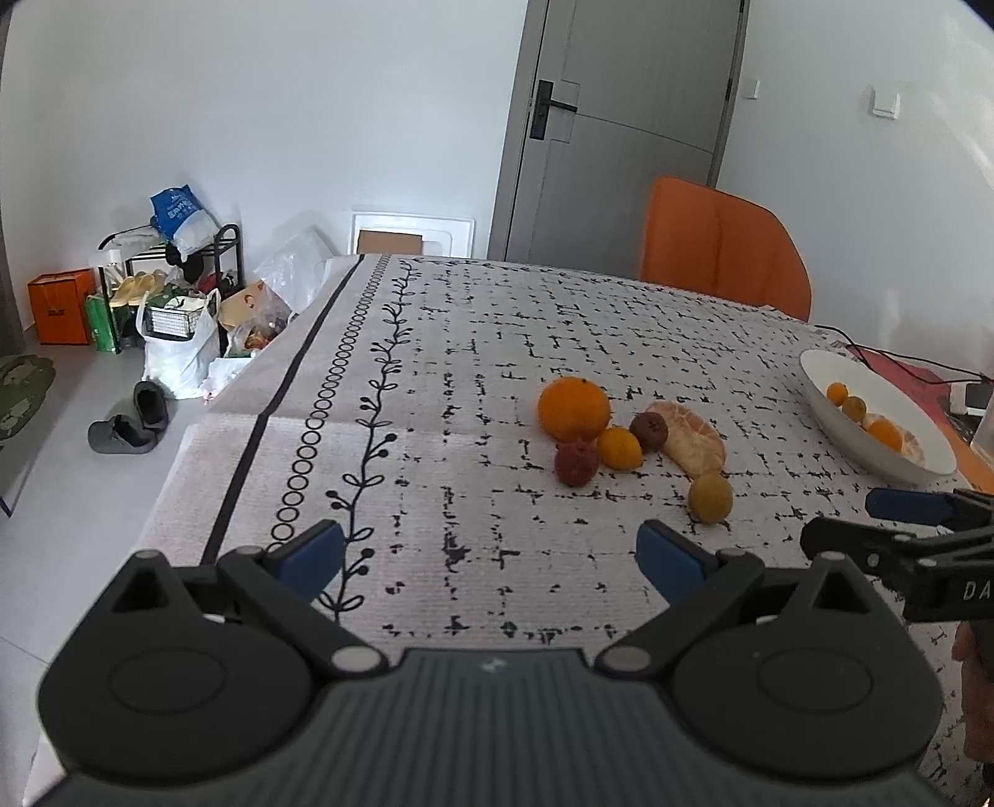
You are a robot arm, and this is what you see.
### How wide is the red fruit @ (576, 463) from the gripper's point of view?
About 2.4 centimeters

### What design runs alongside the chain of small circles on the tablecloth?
A black leafy vine runs alongside the circles.

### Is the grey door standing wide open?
No, the grey door is closed.

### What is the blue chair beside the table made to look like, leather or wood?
The chair is orange, and looks like leather.

